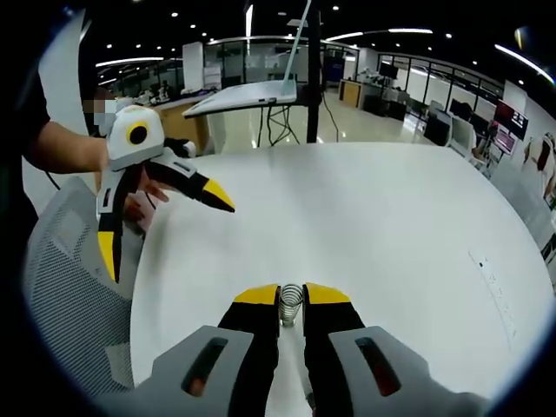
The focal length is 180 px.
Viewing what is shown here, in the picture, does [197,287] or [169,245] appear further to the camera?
[169,245]

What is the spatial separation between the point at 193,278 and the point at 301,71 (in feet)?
18.311

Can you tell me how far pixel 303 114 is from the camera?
3.197 metres

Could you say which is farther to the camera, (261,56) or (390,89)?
(261,56)

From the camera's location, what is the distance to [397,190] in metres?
0.352

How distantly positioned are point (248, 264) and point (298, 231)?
0.294 ft

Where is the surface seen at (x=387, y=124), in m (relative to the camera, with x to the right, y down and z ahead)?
(2.330, -1.858, 3.458)

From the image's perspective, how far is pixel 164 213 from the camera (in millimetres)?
297

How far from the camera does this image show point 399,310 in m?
0.169

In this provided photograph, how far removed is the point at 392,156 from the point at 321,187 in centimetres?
30.2

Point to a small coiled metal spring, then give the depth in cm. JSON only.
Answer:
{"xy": [291, 304], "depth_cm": 10.9}

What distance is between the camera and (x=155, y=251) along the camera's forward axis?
23.3 cm

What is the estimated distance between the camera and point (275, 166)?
414 millimetres

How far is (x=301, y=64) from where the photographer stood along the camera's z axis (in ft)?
13.332

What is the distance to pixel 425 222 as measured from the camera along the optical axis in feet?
0.917

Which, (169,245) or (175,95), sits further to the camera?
(175,95)

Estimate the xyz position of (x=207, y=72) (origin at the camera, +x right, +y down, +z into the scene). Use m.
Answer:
(-2.192, -3.753, 3.837)

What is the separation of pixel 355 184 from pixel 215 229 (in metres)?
0.284
